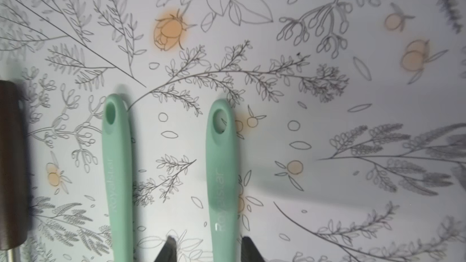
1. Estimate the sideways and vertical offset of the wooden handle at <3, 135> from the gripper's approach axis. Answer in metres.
In the tool frame, pointing the fingers straight at the wooden handle at <3, 135> calls for a shift of 0.15 m left and 0.03 m up.
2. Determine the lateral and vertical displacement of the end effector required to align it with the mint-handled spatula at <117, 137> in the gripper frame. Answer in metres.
0.06 m left and 0.03 m up, then it's aligned.
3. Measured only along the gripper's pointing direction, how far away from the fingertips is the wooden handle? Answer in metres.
Still 0.06 m.
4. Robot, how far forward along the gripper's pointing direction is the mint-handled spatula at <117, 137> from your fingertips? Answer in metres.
I'd say 0.05 m.
